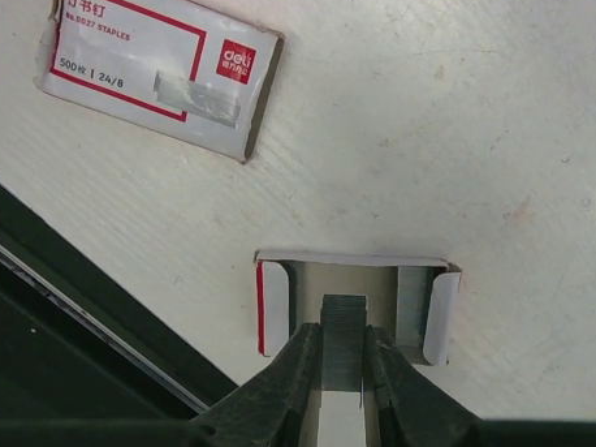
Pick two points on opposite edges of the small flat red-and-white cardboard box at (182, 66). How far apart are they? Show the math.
True span ≈ 6.3 cm
Edge pixels: (53, 21), (268, 97)
Span in the image = √((268 − 53)² + (97 − 21)²) = 228 px
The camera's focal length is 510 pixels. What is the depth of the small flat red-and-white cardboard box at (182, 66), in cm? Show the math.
Depth = focal length × true span / span in the image = 510 × 6.3 / 228 = 14.1 cm
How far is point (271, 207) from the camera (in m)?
0.18
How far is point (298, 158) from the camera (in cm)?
16.9
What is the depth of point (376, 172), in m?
0.17
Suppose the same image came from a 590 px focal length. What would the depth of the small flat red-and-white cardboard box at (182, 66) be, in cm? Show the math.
Depth = focal length × true span / span in the image = 590 × 6.3 / 228 = 16.3 cm
